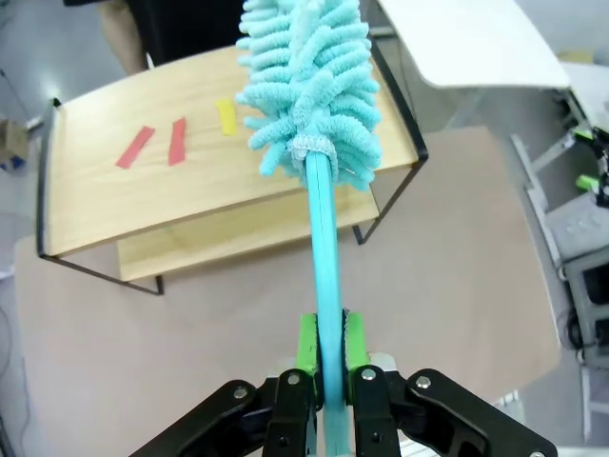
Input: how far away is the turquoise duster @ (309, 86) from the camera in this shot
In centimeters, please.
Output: 12.7 cm.
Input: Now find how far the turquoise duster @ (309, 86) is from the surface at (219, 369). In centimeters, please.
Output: 57.9 cm.
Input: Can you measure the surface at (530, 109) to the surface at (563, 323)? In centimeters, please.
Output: 140.4 cm.
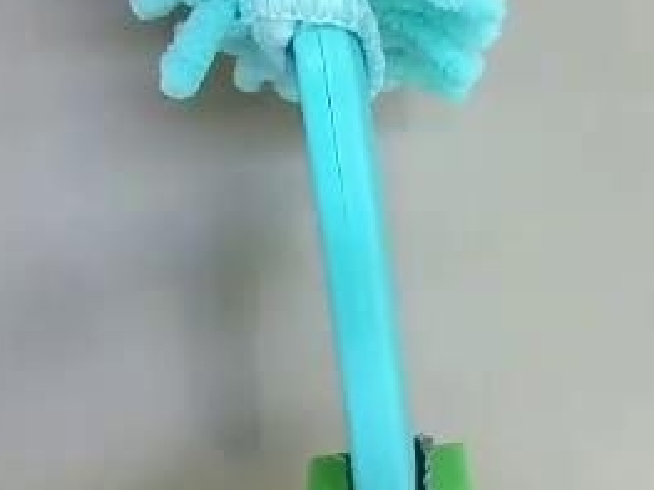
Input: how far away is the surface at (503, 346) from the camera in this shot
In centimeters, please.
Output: 24.0 cm.
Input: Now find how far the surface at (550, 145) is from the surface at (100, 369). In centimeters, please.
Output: 13.5 cm.
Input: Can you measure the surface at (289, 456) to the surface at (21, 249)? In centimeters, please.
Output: 8.4 cm.
